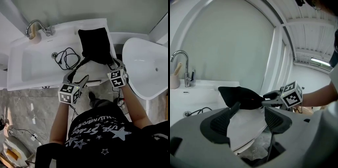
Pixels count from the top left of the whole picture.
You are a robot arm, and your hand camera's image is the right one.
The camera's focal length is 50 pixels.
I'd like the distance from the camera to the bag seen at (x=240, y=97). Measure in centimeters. 27.4 centimeters
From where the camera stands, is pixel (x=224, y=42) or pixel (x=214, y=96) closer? pixel (x=214, y=96)
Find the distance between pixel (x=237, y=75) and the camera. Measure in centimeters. 69.8 centimeters
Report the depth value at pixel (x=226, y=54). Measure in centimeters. 49.4 centimeters
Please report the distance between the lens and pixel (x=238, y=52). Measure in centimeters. 60.4 centimeters
